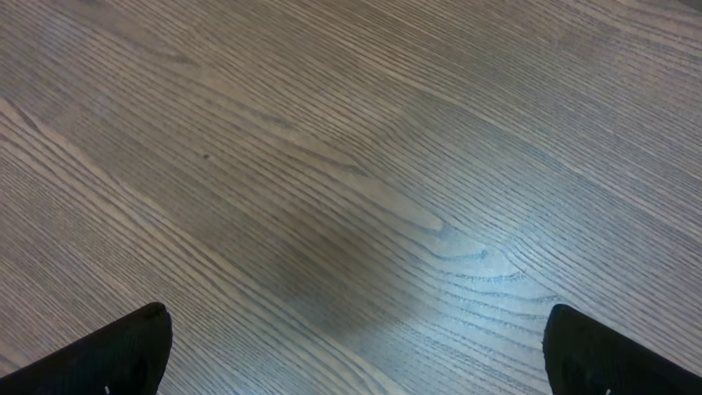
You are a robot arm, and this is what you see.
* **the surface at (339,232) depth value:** 28.3 cm.
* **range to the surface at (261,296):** 28.2 cm.
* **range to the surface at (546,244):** 27.0 cm.
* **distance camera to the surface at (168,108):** 30.8 cm.
